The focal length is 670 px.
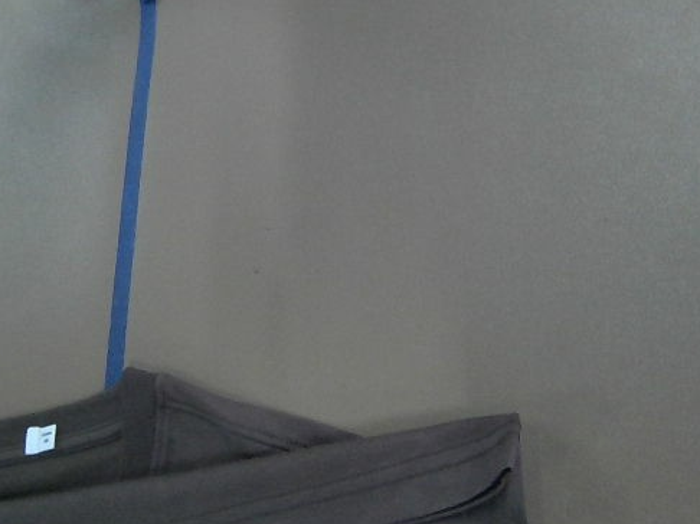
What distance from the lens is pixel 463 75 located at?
300 millimetres

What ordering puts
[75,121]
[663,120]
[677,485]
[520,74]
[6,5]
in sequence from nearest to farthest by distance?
[677,485]
[663,120]
[520,74]
[75,121]
[6,5]

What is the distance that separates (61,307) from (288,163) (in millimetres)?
142

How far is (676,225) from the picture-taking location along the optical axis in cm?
25.9

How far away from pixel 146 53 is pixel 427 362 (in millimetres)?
226

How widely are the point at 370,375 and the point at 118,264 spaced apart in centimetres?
14.6

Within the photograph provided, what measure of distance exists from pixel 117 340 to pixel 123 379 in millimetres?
20

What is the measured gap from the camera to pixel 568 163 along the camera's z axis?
0.909 ft

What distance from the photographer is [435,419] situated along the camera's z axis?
270 millimetres

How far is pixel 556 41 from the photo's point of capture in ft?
0.95

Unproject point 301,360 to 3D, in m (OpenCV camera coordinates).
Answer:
(-0.021, 0.044, 0.293)

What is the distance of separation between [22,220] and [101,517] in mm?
167

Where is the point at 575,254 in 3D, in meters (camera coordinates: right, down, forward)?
(0.089, -0.003, 0.268)

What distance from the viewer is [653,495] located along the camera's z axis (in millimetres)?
241

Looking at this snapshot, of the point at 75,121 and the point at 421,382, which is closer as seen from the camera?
the point at 421,382

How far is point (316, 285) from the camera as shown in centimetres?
29.9

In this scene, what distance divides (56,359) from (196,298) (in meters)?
0.09

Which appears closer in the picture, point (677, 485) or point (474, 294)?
point (677, 485)

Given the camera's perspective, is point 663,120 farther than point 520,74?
No

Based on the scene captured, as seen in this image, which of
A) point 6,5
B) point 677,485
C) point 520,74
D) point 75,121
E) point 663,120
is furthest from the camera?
point 6,5

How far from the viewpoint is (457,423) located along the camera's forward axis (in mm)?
267

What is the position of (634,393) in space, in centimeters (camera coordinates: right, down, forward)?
(10.5, 4.9, 25.1)

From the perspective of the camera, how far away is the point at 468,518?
257mm
